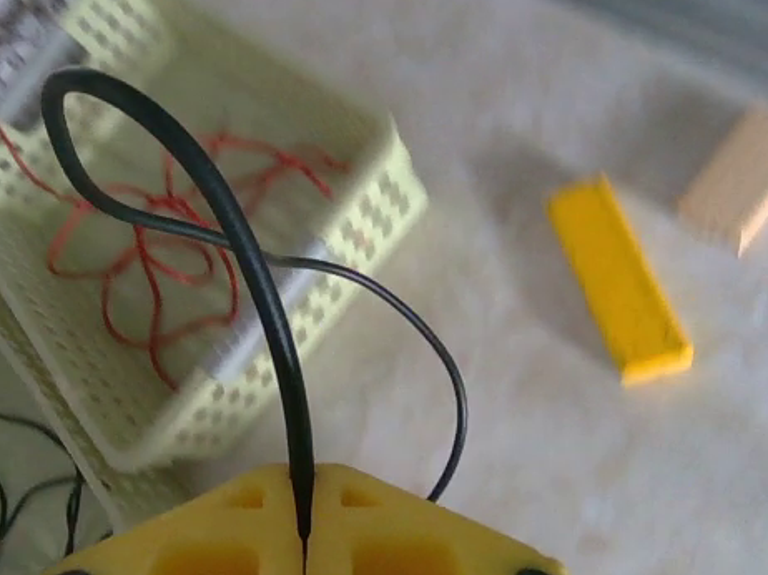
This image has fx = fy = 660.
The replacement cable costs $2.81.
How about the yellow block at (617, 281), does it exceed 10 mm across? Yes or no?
yes
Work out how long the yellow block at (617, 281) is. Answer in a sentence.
From one end to the other, the yellow block at (617, 281) is roughly 96 mm.
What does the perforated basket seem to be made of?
Plastic
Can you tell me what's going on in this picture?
A yellow gripper holds a looped black cable above a pale surface, with a basket containing red cord and a couple of blocks nearby.
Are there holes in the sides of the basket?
Yes, there are.
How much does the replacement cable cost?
The replacement cable costs $2.81.
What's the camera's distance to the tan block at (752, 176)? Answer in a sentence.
The tan block at (752, 176) sits 277 mm from the camera.
